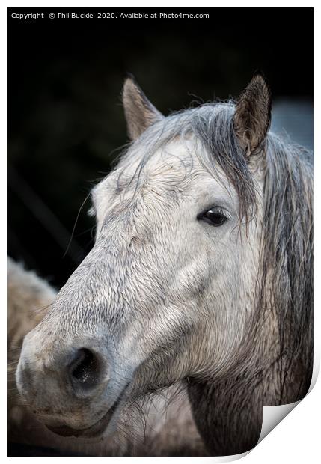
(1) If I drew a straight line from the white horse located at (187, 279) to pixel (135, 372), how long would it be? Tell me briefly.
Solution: Roughly 0.17 m in a straight line.
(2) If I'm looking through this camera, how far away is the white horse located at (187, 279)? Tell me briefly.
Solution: That's 1.26 m.
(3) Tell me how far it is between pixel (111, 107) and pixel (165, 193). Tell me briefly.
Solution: I'd say 0.40 m.
